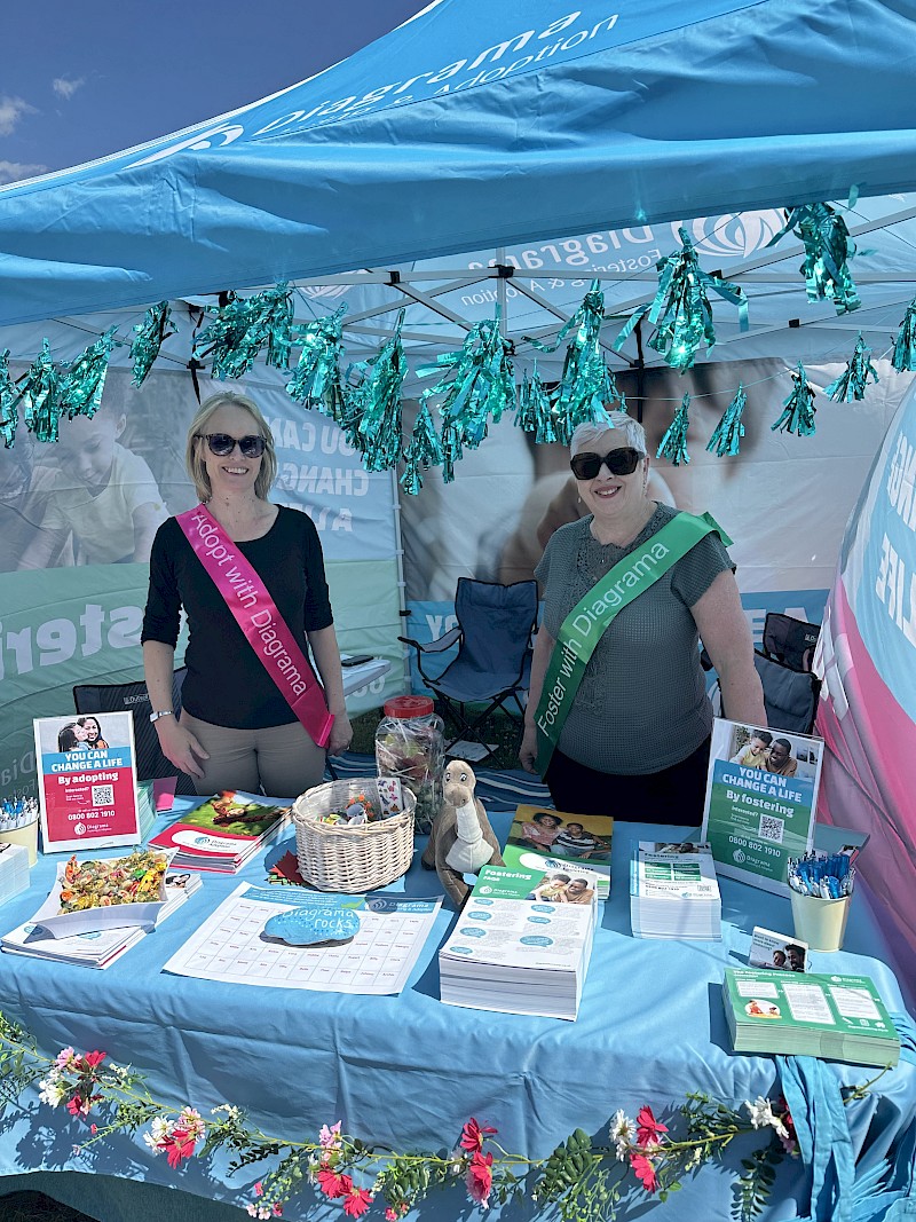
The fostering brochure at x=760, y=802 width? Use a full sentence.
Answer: To fit around the fostering brochure at x=760, y=802, the fingers should spread 0.20 m.
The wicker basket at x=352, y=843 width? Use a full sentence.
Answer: To fit around the wicker basket at x=352, y=843, the fingers should spread 0.21 m.
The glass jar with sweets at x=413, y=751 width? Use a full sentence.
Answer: To fit around the glass jar with sweets at x=413, y=751, the fingers should spread 0.14 m.
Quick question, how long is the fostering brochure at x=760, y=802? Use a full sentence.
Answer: The estimate for the length of the fostering brochure at x=760, y=802 is 0.28 m.
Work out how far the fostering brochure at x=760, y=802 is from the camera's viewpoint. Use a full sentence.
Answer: The fostering brochure at x=760, y=802 appears at a camera distance of 1.77 m.
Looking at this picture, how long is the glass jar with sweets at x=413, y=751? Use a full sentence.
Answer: The true length of the glass jar with sweets at x=413, y=751, not its pixel size, is 0.27 m.
